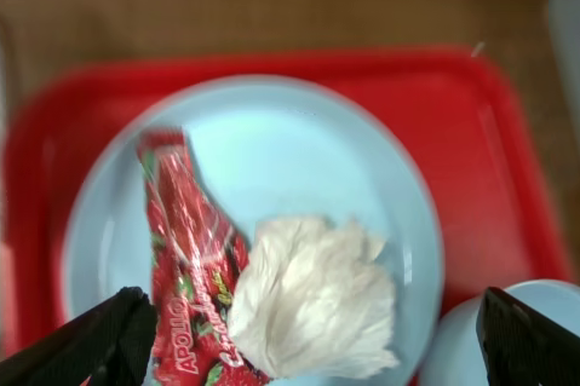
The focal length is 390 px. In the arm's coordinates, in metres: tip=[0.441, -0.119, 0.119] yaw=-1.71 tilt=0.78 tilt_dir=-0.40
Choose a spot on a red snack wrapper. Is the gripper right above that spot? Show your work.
Red snack wrapper: at (185, 258)
Going straight down, the gripper lands at: (260, 297)
Offset right in the image ≈ -0.038 m
Offset up in the image ≈ 0.018 m
Image right, in the arm's axes = (cos(yaw), sin(yaw)) = (cos(-1.71), sin(-1.71)) = (-0.139, -0.990)
Image up, in the arm's axes = (-sin(yaw), cos(yaw)) = (0.990, -0.139)
Move = offset right · image right + offset up · image up = -0.038 · (-0.139, -0.990) + 0.018 · (0.990, -0.139) = (0.023, 0.035) m
Target = tip + move = (0.441, -0.119) + (0.023, 0.035) = (0.464, -0.084) m
Length of the move = √(0.023² + 0.035²) = 0.042 m
Lined up (within 0.02 m)? 0.042 ≥ 0.02, so no
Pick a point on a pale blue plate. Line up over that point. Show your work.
Pale blue plate: at (293, 132)
Going straight down, the gripper lands at: (260, 297)
Offset right in the image ≈ 0.015 m
Offset up in the image ≈ 0.091 m
Image right, in the arm's axes = (cos(yaw), sin(yaw)) = (cos(-1.71), sin(-1.71)) = (-0.139, -0.990)
Image up, in the arm's axes = (-sin(yaw), cos(yaw)) = (0.990, -0.139)
Move = offset right · image right + offset up · image up = 0.015 · (-0.139, -0.990) + 0.091 · (0.990, -0.139) = (0.088, -0.027) m
Target = tip + move = (0.441, -0.119) + (0.088, -0.027) = (0.529, -0.146) m
Length of the move = √(0.088² + (-0.027)²) = 0.092 m
Lined up before moving (within 0.02 m)? 0.092 ≥ 0.02, so no
